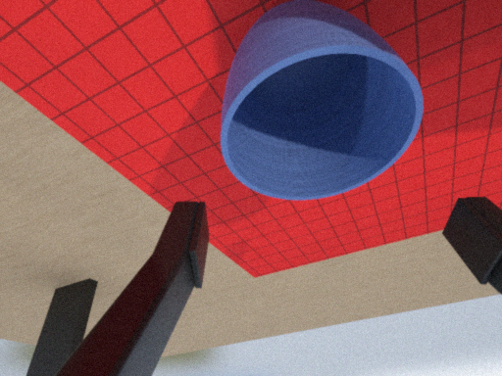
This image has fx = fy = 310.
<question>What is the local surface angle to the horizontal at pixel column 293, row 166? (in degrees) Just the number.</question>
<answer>85</answer>
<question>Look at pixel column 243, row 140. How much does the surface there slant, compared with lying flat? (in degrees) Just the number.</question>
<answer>84</answer>
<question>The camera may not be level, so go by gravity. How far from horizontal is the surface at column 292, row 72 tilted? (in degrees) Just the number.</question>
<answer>0</answer>
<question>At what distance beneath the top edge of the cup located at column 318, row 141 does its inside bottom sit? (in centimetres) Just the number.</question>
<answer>6.9</answer>
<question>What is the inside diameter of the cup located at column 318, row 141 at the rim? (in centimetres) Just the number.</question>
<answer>8.5</answer>
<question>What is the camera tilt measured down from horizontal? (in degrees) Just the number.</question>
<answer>39</answer>
